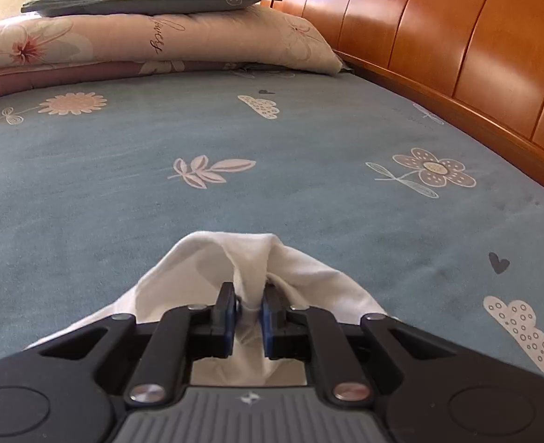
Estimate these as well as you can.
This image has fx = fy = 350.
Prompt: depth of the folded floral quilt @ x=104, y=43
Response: 0.670 metres

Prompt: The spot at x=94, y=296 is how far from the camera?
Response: 0.265 metres

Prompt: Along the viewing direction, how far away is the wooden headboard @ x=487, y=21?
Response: 0.679 metres

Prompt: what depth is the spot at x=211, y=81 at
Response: 0.804 metres

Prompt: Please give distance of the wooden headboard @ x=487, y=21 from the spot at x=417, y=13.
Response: 0.243 metres

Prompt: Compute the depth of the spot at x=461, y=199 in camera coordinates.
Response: 0.502 metres

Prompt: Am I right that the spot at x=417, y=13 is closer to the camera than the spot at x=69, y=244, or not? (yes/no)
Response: no

